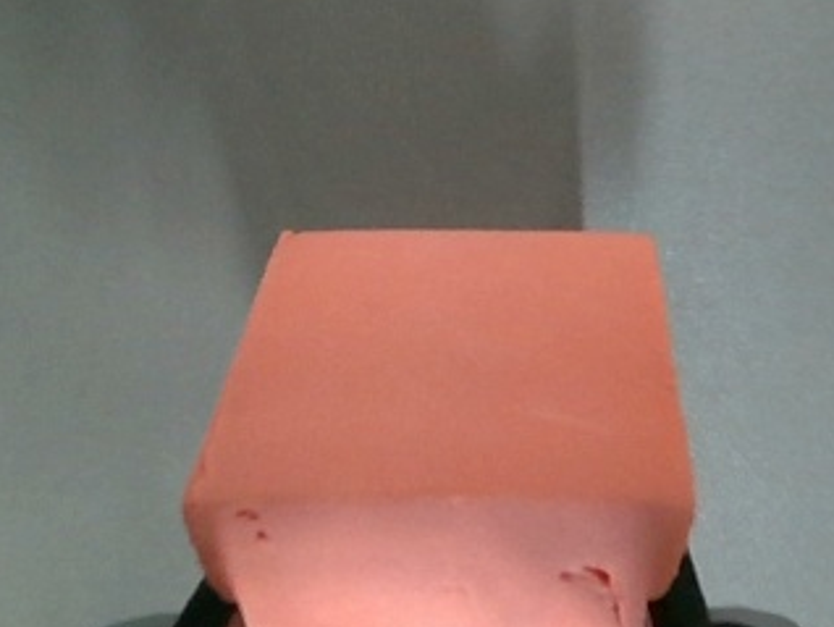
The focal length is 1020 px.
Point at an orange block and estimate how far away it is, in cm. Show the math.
Location: (441, 494)
Opposite edges: (187, 515), (691, 515)
Size in pixels = 691 − 187 = 504 px
Real size ≈ 6.2 cm
Distance from the camera = focal length × real size ÷ size in pixels = 1020 × 6.2 ÷ 504 = 12.5 cm
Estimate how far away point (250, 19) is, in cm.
21.3
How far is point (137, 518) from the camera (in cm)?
24.2
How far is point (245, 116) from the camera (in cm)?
21.8
